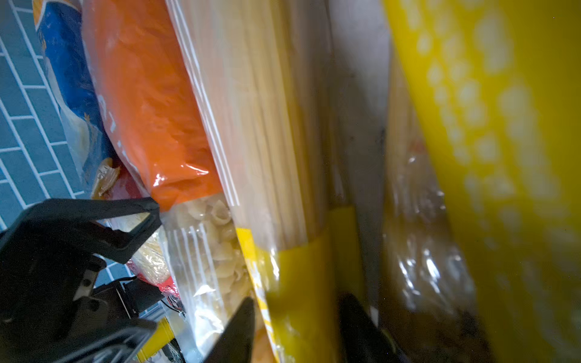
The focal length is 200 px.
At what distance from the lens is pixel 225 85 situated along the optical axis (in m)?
0.065

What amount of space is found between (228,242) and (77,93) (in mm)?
276

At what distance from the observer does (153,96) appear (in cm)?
10.5

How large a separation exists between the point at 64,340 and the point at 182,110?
0.139m

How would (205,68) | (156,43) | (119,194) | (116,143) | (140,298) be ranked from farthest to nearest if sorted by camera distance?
(140,298)
(119,194)
(116,143)
(156,43)
(205,68)

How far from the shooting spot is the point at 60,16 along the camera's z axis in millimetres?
240

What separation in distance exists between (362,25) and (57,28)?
363 millimetres

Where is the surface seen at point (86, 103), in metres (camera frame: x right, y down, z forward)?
(-0.236, -0.091, 0.232)

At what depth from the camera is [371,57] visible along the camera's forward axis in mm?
65

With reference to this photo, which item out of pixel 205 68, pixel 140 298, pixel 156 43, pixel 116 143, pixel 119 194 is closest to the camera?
pixel 205 68

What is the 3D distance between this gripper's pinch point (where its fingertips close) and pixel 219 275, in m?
0.043

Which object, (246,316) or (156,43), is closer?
(246,316)

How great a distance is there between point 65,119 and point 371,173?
0.412 metres

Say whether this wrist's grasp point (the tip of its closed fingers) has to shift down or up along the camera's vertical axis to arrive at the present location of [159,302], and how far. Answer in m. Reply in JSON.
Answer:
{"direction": "down", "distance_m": 0.160}

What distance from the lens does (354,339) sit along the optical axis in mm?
66

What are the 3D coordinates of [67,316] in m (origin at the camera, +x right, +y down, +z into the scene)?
(-0.140, 0.073, 0.126)

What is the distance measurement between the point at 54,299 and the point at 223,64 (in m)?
0.172

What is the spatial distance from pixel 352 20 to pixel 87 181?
34.9 centimetres

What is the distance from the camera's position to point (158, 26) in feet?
0.335

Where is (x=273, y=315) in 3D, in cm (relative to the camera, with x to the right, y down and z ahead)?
(-0.8, 4.4, 7.6)

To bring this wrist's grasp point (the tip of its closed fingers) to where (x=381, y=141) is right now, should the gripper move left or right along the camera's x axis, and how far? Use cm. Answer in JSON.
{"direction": "right", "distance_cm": 3.2}

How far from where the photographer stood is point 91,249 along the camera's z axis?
0.448 feet

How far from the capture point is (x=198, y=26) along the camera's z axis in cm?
6.6

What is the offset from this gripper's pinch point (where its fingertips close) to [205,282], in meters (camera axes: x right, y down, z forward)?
(-0.048, -0.003, 0.017)

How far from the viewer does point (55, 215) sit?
0.381 ft

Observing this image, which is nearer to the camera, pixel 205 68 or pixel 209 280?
pixel 205 68

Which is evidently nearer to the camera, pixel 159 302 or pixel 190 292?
pixel 190 292
